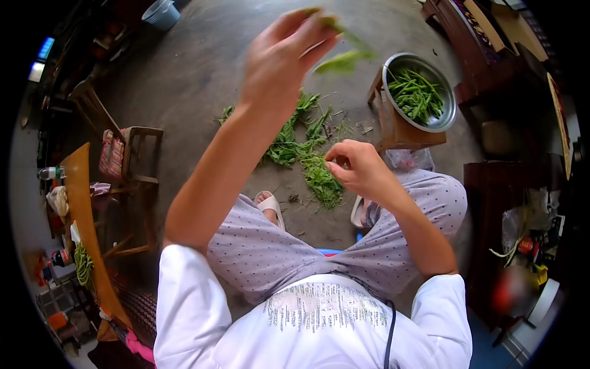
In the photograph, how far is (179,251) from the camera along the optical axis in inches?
7.84

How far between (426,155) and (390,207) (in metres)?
0.646

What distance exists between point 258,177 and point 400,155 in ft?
2.045

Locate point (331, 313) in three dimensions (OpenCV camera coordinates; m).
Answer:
(0.054, 0.201, 0.244)

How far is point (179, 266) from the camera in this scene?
18.3cm

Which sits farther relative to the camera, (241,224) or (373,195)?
(241,224)

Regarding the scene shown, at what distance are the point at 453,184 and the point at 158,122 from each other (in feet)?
4.525

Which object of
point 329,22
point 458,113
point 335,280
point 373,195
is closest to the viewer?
point 329,22

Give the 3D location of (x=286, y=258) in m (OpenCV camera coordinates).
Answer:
(-0.027, 0.185, 0.455)

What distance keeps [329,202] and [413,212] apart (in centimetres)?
57.1

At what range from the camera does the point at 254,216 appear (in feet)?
1.515

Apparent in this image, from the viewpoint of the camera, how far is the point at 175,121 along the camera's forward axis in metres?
0.861

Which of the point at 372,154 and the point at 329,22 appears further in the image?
the point at 372,154

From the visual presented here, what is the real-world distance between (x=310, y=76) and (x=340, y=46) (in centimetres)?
23.8

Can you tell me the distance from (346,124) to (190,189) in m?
0.723

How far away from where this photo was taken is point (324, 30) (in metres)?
0.138

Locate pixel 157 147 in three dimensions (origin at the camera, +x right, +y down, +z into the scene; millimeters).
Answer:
(-834, -226, 885)

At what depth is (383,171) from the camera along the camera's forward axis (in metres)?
0.246

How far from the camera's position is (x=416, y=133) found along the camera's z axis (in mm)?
475

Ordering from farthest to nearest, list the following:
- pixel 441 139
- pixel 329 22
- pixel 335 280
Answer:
pixel 441 139 > pixel 335 280 > pixel 329 22

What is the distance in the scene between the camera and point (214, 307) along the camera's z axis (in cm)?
18.7

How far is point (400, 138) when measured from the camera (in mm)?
489
